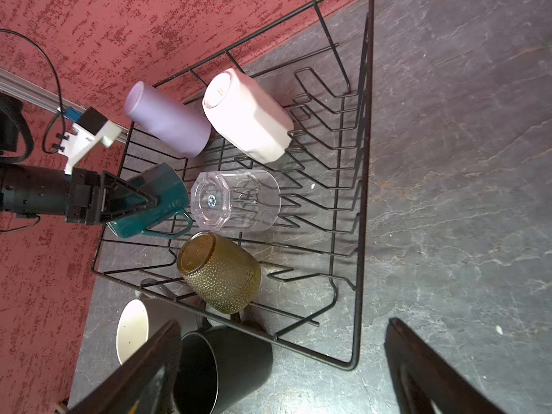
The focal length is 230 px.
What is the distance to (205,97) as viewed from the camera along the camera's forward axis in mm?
286

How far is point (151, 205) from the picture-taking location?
35.0 centimetres

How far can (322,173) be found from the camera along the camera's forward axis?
1.092 ft

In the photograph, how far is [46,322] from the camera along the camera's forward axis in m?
0.615

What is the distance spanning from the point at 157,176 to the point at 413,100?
0.380 m

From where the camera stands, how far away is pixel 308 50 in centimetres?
39.8

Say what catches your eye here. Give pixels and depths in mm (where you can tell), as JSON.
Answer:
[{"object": "clear glass", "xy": [236, 204]}, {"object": "dark teal cup", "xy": [163, 200], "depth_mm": 368}, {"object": "amber glass", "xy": [222, 275]}, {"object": "grey cup", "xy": [132, 325], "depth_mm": 358}, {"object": "black wire dish rack", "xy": [365, 178]}, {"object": "black cup", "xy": [229, 362], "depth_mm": 255}]

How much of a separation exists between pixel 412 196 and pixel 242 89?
0.740ft

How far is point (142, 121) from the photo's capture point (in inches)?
15.39

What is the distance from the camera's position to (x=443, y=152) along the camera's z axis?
25.4 cm

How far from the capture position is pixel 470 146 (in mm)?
241

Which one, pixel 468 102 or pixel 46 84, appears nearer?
pixel 468 102

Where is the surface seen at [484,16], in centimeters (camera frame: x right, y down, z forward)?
(24.0, -20.6, 25.8)

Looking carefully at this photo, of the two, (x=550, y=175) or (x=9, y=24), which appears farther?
(x=9, y=24)

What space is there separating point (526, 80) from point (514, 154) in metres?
0.074

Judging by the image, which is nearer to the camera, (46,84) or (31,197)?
(31,197)

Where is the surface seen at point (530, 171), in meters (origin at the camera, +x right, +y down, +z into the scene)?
(0.237, -0.031, 0.212)

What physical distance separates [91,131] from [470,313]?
0.484 meters
